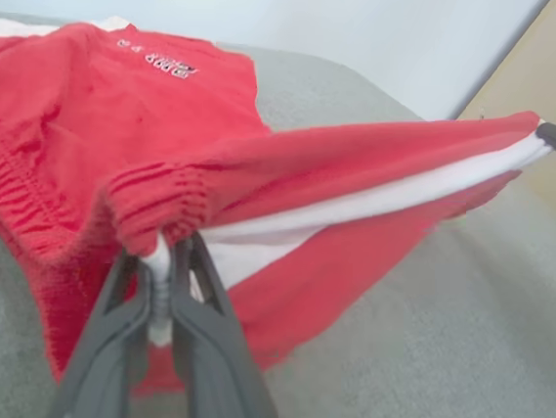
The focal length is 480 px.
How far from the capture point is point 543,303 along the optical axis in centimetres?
40.3

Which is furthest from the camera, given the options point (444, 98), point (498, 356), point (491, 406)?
point (444, 98)

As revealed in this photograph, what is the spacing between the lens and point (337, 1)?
34.64 inches

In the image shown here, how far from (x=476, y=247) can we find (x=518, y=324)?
0.231 ft

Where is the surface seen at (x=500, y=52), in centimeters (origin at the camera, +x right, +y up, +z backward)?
(56.7, 40.8, -142.3)

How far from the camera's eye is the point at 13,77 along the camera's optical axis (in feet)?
0.618

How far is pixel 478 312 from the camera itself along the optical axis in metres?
0.335

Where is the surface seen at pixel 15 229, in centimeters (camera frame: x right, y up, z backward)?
(-9.0, -0.7, -14.9)

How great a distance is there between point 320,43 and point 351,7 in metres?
0.077

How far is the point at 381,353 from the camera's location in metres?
0.251

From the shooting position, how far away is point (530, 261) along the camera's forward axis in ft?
1.467

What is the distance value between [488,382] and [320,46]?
2.438ft

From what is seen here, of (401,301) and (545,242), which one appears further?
(545,242)

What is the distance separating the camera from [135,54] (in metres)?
0.336

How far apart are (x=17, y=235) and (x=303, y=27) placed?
2.601 feet

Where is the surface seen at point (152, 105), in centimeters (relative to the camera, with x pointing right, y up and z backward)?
(-7.7, 6.5, -29.1)

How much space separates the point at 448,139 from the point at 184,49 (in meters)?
0.229

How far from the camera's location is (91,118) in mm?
231

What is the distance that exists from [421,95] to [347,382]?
1177 mm

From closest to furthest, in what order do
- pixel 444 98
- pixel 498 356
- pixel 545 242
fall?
pixel 498 356, pixel 545 242, pixel 444 98

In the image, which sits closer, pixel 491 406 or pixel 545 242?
pixel 491 406

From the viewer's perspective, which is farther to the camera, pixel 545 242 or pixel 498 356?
pixel 545 242

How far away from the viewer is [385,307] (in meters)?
0.281
